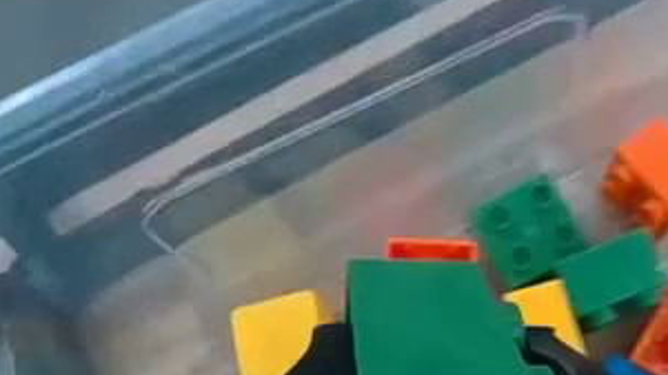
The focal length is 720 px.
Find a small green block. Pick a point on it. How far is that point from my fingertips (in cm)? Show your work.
Where the fingertips would meet: at (443, 358), depth ≈ 11.0 cm
Small green block: at (615, 278), depth ≈ 23.5 cm
Ahead = object depth - fingertip depth = 23.5 - 11.0 = 12.5 cm
Right of the fingertips ≈ 6.8 cm
Down from the fingertips ≈ -0.4 cm
Distance = √(ahead² + right² + down²) = √(12.5² + 6.8² + (-0.4)²) = 14.2 cm
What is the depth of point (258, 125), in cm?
30.1
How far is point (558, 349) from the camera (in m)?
0.096
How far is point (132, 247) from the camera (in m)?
0.301
